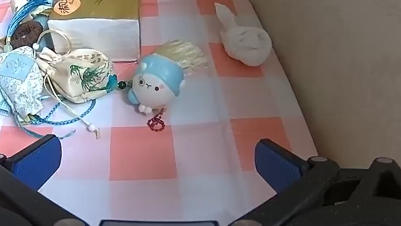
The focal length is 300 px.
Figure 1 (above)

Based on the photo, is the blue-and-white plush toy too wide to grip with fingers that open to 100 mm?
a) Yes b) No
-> b) No
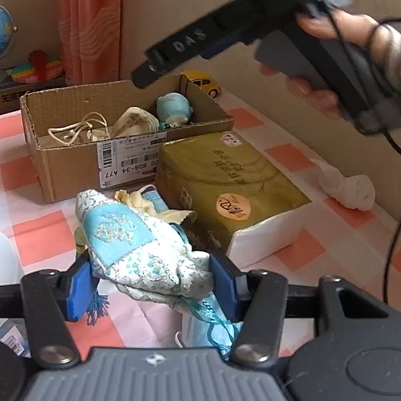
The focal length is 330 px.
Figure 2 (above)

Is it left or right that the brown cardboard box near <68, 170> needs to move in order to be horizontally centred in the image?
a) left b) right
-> b) right
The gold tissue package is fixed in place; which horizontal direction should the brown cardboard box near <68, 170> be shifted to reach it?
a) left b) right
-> b) right
